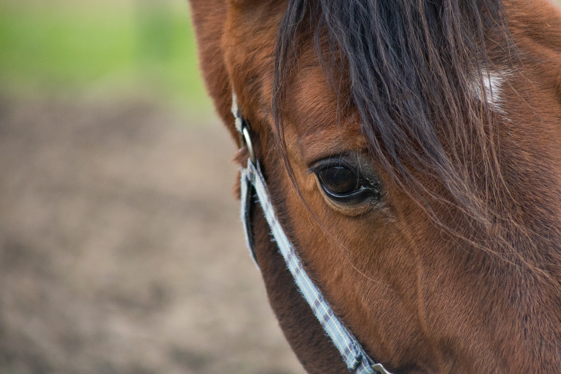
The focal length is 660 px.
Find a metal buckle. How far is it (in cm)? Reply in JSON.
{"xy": [248, 142], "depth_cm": 63.0}
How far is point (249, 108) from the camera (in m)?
0.616
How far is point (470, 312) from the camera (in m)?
0.481
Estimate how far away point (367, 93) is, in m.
0.503
